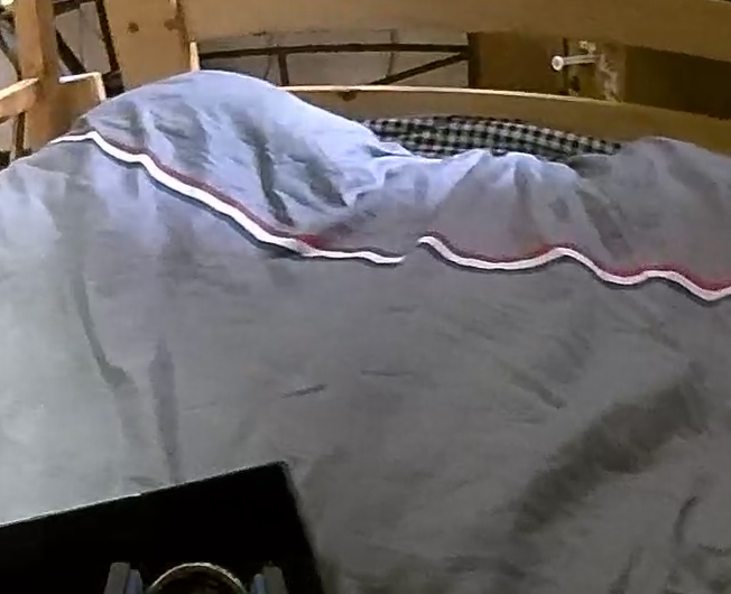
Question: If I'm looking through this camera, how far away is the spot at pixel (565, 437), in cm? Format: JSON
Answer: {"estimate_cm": 33.4}

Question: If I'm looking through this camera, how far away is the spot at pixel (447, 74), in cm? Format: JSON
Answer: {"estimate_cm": 188.1}

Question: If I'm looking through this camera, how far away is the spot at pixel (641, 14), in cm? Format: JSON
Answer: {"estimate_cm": 69.1}

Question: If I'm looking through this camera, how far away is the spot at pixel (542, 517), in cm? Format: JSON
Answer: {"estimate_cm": 29.8}

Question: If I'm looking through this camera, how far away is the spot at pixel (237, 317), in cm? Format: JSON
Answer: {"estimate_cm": 44.7}

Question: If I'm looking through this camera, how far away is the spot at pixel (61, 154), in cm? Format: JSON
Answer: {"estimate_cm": 53.0}

